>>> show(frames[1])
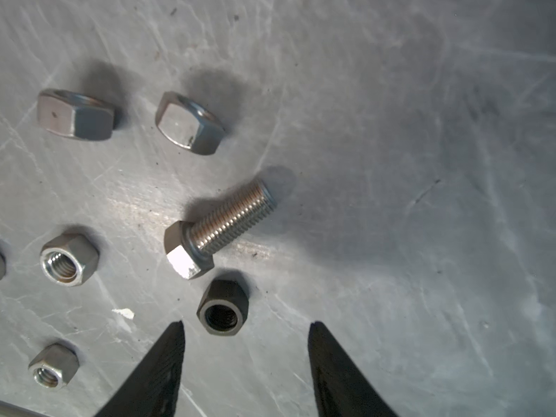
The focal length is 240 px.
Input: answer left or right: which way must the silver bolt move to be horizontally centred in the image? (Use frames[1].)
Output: right
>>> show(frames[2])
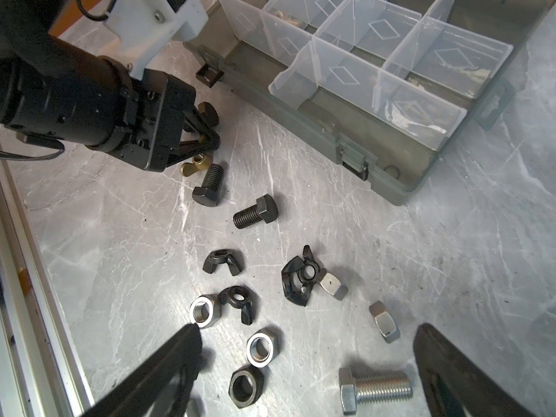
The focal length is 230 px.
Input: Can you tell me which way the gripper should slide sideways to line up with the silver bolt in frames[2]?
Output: right
